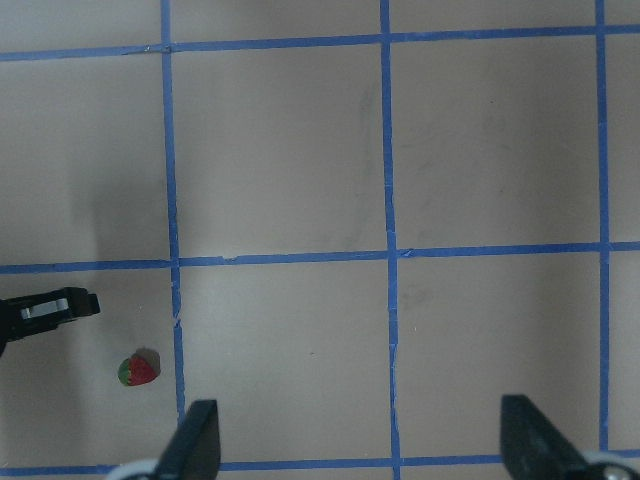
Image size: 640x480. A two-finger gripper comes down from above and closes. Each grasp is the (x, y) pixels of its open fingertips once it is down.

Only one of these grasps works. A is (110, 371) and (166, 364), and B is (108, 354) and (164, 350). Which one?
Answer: A

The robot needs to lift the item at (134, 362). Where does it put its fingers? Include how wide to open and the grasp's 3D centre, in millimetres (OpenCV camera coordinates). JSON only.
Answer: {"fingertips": [[124, 349], [155, 389]], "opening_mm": 57, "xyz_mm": [-203, 143, 519]}

